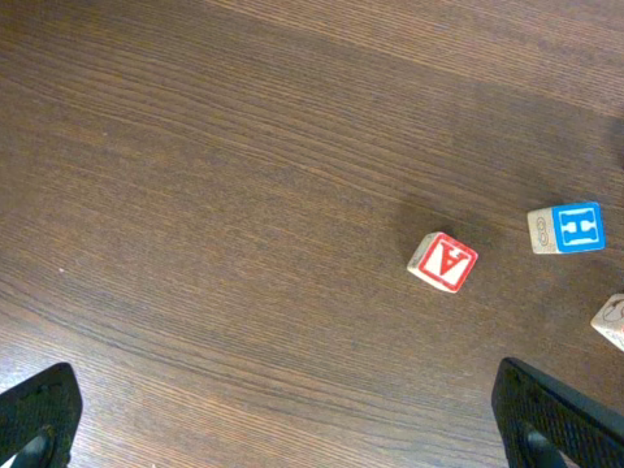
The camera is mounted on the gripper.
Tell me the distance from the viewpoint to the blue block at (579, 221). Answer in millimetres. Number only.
267
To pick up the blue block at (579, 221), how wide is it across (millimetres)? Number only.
29
